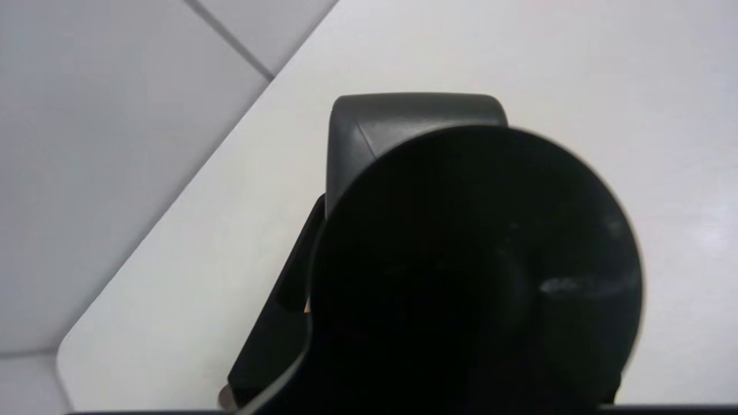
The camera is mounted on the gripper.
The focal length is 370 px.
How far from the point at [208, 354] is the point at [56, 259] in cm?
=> around 17.9 cm
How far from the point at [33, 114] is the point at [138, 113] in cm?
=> around 7.3 cm
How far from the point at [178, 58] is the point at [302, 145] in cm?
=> around 13.3 cm
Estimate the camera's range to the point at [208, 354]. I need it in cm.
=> around 35.3 cm
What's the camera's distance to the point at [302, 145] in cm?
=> around 37.8 cm
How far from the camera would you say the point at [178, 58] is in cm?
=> around 32.6 cm
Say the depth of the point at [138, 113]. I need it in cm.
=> around 33.1 cm
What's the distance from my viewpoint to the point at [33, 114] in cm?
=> around 27.6 cm
